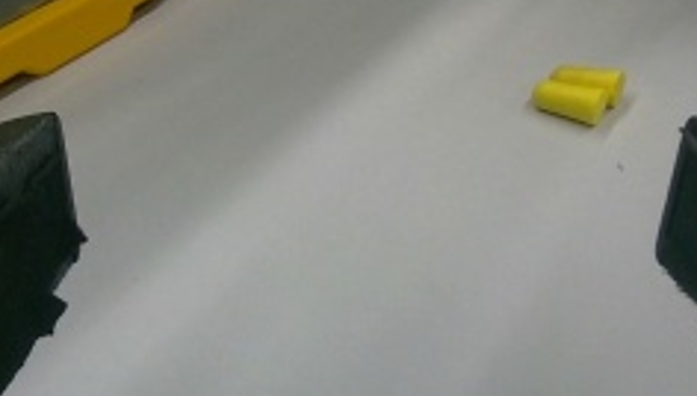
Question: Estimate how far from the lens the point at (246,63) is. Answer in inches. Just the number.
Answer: 11.1

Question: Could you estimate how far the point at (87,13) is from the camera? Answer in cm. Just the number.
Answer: 29.6

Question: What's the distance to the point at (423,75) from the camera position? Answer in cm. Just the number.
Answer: 26.1

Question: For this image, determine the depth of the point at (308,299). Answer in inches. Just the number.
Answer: 7.4

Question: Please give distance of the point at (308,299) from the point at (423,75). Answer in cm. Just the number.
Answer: 11.6

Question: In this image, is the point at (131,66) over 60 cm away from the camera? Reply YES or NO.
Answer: NO

